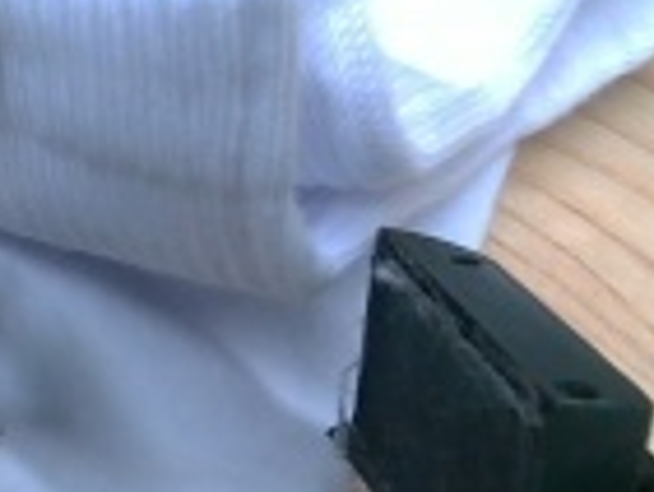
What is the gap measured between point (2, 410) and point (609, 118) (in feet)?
0.328

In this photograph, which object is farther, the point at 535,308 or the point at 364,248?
the point at 364,248

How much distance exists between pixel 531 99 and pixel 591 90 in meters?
0.017

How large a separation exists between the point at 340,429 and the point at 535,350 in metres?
0.031

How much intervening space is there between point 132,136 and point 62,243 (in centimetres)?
1.3

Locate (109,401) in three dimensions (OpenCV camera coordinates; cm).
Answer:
(-2.2, 1.6, 10.0)

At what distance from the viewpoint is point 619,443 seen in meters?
0.074

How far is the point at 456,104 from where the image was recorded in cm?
10.9

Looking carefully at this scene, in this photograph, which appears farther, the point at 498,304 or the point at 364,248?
the point at 364,248

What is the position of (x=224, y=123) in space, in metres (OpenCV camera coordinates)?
(-0.010, -0.012, 0.099)

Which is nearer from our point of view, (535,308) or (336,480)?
(535,308)

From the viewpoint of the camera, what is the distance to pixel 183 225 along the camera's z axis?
10.4 cm

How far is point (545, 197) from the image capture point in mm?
149

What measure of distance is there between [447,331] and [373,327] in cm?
1.2

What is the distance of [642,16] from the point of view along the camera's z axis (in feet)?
0.512

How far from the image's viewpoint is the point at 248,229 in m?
0.099

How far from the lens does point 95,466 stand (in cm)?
10.1

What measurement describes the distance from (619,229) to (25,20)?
0.089 metres

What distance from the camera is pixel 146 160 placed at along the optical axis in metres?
0.102

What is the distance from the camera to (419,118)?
106 mm

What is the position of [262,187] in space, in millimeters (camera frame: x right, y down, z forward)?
(-7, -6, 99)
